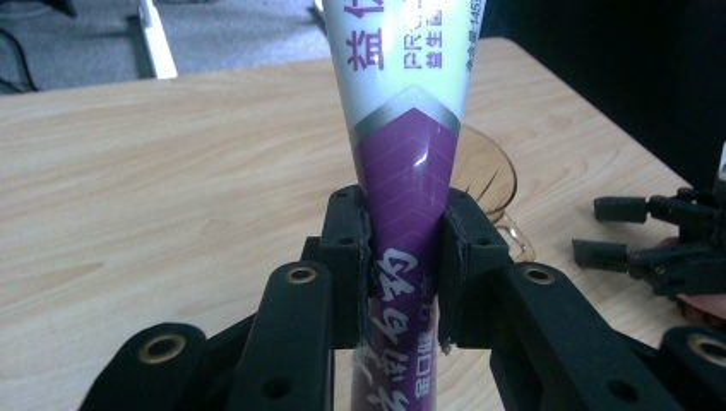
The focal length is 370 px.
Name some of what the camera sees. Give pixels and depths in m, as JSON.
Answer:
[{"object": "tube", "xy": [411, 163], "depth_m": 0.084}]

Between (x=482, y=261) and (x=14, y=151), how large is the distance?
0.367 m

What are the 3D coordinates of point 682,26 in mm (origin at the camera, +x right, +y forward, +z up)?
(850, 985, 478)

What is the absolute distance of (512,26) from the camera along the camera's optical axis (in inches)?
57.23

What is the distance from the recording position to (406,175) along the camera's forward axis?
8.5cm

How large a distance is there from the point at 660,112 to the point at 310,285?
4.438 feet

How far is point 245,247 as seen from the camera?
10.74 inches

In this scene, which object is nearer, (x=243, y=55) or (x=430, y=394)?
(x=430, y=394)

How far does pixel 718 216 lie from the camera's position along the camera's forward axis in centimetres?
27.6

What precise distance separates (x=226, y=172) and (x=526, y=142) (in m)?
0.319

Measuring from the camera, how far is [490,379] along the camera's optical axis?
24.6 centimetres

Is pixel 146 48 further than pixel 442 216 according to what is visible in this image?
Yes

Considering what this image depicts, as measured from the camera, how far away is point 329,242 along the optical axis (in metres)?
0.079

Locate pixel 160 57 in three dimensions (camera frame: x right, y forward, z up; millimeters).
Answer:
(-704, 1279, 515)

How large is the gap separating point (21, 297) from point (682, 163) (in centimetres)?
138.6

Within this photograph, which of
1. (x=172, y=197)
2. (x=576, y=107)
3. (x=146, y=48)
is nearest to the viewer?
(x=172, y=197)

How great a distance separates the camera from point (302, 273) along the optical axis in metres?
0.075

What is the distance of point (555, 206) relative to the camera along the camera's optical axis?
36.3 centimetres
